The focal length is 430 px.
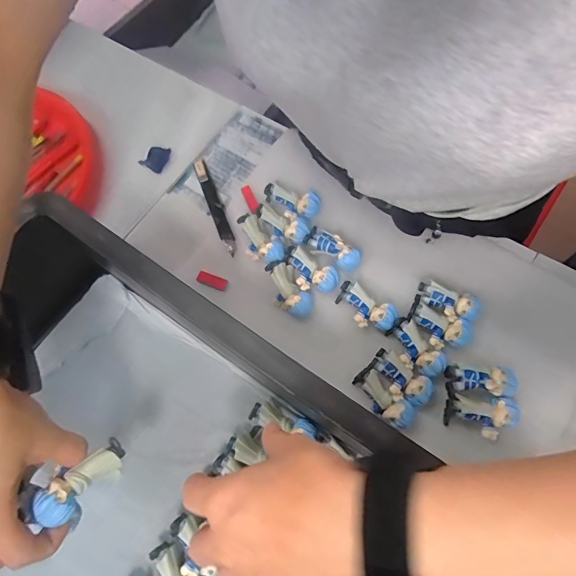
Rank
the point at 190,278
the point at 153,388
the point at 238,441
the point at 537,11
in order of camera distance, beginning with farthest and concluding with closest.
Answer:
the point at 190,278 → the point at 153,388 → the point at 238,441 → the point at 537,11

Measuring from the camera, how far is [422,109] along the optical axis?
22.5 cm

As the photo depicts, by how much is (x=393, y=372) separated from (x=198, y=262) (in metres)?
0.237

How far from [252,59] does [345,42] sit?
6.1cm

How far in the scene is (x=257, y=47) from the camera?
23.6 centimetres

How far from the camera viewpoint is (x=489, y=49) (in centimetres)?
18.5

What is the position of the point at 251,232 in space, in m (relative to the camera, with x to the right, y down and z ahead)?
(-0.039, -0.059, 0.450)

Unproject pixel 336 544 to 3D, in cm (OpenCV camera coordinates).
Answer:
(1.9, 9.9, 16.5)

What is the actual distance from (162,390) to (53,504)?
0.500ft

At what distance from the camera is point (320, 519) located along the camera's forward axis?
6.79 inches

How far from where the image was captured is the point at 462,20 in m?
0.186

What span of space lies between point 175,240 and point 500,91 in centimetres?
37.5

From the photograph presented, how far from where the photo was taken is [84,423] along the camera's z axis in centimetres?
40.7

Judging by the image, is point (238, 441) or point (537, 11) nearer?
point (537, 11)

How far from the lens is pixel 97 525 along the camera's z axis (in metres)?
0.382

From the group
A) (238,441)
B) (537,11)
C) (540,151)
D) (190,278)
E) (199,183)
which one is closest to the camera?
(537,11)

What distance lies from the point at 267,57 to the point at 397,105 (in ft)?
0.254

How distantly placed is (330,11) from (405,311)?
299 mm

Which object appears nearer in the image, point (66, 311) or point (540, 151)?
point (540, 151)

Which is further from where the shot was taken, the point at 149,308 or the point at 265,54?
the point at 149,308

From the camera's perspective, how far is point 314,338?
450mm

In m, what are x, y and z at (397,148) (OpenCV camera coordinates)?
(0.068, -0.087, 0.264)

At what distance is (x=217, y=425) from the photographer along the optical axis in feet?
1.335
